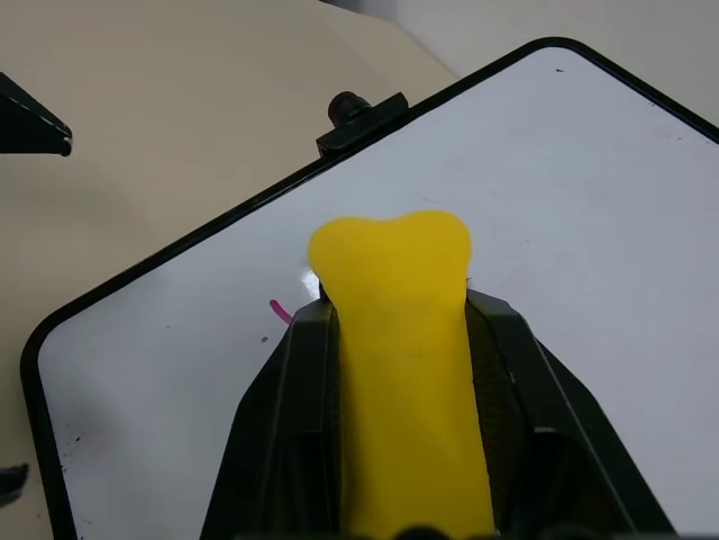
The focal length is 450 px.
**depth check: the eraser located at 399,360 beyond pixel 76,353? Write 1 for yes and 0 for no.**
0

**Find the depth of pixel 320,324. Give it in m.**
Approximately 0.083 metres.

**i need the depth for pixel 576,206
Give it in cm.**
Maybe 12.5 centimetres.

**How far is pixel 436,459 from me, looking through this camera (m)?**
Around 0.080 metres.

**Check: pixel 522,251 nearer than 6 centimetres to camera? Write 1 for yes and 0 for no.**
0

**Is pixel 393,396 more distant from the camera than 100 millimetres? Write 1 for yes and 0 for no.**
0

